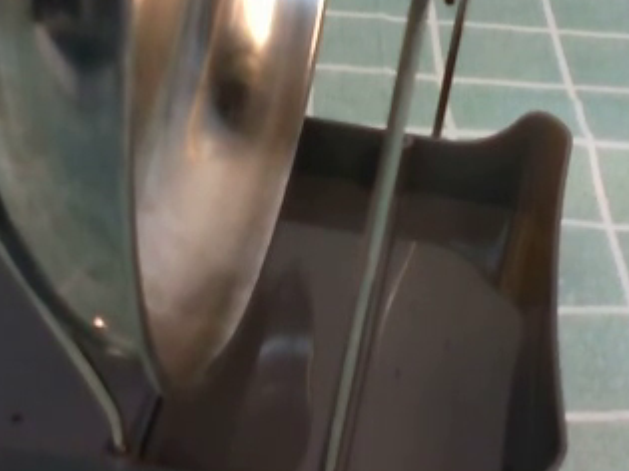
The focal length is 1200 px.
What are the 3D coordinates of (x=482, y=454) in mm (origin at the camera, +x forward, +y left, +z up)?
(323, -45, -59)

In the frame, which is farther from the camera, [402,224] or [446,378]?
[402,224]

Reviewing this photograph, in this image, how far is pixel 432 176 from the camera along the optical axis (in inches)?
15.63

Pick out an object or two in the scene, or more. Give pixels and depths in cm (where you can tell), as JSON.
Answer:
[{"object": "pot lid", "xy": [150, 24]}, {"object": "rack", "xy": [440, 384], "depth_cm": 34.0}]

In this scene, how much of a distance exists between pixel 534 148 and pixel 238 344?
122 millimetres

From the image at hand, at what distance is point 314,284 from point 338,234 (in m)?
0.02

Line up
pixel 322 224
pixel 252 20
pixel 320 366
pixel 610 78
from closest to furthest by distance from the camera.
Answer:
pixel 252 20, pixel 320 366, pixel 322 224, pixel 610 78

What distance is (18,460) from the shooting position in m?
0.29

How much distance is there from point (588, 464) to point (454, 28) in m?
0.21

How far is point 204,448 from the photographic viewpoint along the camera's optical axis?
31.6 cm

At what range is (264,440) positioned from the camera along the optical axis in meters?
0.32

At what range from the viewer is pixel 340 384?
0.883ft

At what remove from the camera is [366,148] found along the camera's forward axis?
392 millimetres

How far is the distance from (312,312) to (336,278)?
0.02 meters

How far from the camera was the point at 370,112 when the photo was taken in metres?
0.43

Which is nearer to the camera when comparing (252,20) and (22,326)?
(252,20)

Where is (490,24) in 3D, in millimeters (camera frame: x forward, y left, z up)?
(488, -72, 87)

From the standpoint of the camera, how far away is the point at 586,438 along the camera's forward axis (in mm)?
330
